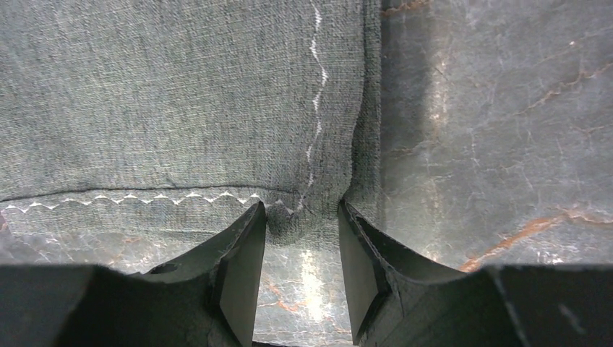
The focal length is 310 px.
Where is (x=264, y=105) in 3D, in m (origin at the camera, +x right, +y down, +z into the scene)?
(-0.019, -0.033, 0.150)

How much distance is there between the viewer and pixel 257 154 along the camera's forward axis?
0.161 m

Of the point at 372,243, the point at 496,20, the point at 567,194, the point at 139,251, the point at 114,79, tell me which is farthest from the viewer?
the point at 139,251

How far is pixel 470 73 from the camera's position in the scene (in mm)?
126

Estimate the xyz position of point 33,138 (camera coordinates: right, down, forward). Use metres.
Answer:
(-0.167, -0.022, 0.191)

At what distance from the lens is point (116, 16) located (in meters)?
0.149

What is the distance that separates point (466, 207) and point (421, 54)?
0.247 ft

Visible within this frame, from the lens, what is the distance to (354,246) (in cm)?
10.1

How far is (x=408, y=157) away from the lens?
0.147 m

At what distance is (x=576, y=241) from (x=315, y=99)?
0.455ft

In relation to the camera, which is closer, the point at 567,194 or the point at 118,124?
the point at 567,194

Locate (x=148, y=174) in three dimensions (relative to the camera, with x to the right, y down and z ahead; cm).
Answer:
(-9.2, 0.0, 18.4)

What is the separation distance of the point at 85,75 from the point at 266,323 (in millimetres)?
193

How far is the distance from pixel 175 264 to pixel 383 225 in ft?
0.378

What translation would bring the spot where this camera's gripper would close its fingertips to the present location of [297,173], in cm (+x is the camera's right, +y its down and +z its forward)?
(-0.2, -1.8, 0.8)

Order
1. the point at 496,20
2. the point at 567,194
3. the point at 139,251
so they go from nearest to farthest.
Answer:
1. the point at 496,20
2. the point at 567,194
3. the point at 139,251

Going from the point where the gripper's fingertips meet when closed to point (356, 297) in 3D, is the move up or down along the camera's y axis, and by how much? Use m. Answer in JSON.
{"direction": "down", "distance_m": 0.021}

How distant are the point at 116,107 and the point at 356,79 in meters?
0.132

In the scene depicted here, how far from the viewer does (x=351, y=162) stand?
15.0 cm

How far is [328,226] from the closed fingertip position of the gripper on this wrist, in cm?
2.9

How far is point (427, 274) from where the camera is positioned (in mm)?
69

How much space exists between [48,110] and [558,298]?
0.782ft

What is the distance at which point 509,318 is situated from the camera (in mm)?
31

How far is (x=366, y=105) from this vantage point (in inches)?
5.44

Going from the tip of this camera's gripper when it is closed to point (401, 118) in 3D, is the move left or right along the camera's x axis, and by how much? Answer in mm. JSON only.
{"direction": "right", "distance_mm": 45}

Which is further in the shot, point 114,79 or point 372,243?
point 114,79

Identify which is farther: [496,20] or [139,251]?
[139,251]
